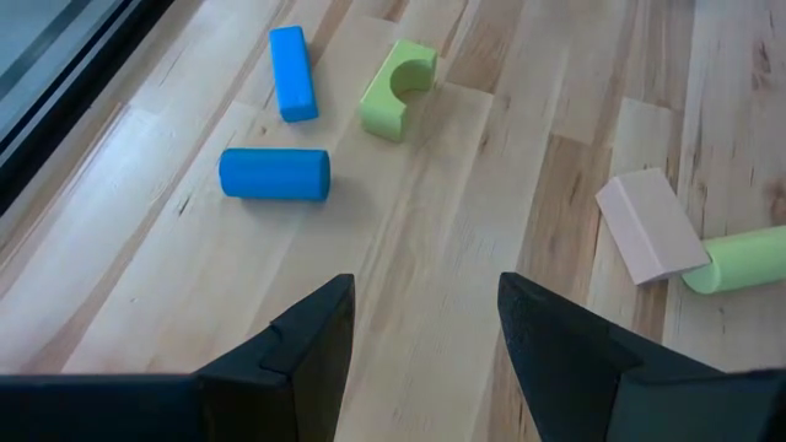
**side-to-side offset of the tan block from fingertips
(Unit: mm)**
131mm right

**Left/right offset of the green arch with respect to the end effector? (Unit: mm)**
8mm left

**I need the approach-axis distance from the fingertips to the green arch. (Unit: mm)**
191mm

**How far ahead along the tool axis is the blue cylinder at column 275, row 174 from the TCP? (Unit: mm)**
136mm

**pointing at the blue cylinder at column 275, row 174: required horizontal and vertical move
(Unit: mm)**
82mm left and 2mm up

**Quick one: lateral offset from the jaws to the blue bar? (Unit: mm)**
83mm left

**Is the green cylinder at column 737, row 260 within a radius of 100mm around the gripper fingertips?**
no

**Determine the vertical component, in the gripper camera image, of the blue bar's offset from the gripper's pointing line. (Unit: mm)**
60mm up

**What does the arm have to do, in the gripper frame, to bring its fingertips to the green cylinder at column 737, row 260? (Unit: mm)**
174mm right, 36mm down and 97mm forward

